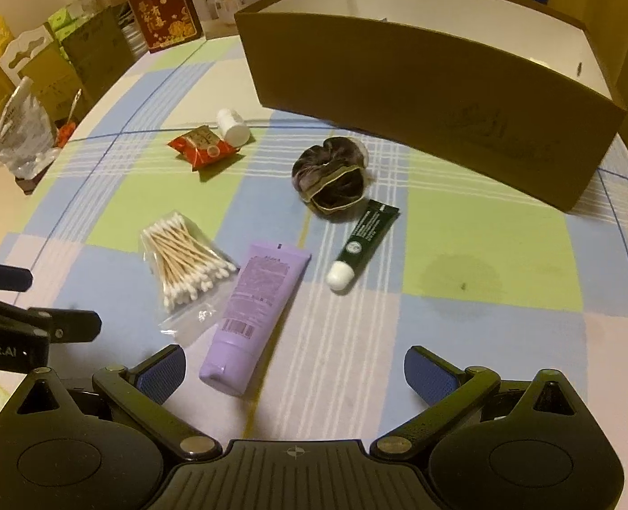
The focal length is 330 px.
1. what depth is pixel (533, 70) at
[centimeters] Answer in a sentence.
I'd estimate 16.4 cm.
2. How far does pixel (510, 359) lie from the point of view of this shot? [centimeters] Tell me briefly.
About 18.1 cm from the camera.
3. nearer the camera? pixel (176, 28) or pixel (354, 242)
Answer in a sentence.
Pixel (354, 242) is nearer the lens.
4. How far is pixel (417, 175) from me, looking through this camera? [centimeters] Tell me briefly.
Estimated at 27.3 cm.
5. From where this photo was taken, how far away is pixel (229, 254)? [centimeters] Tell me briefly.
Somewhere near 24.9 cm.
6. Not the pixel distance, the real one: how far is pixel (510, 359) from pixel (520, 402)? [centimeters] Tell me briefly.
Estimated: 14.3 cm.
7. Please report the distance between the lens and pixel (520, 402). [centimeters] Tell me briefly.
Roughly 6.4 cm.
